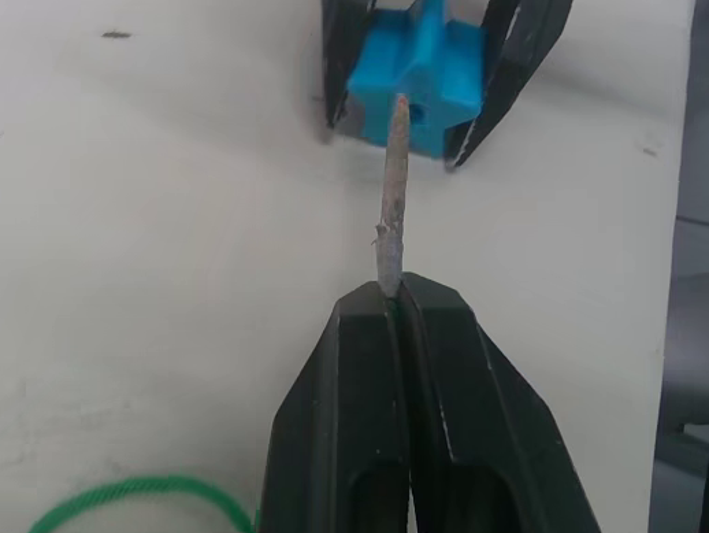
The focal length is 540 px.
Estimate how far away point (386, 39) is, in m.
0.141
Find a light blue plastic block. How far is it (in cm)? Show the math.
Location: (423, 55)
Edge pixels: (363, 46), (480, 93)
Apparent size = √((480 - 363)² + (93 - 46)²) = 126 px
Real size ≈ 3.2 cm
Distance = focal length · real size / apparent size = 540 · 3.2 / 126 = 13.7 cm
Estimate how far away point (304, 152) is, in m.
0.145
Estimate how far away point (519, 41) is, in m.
0.131
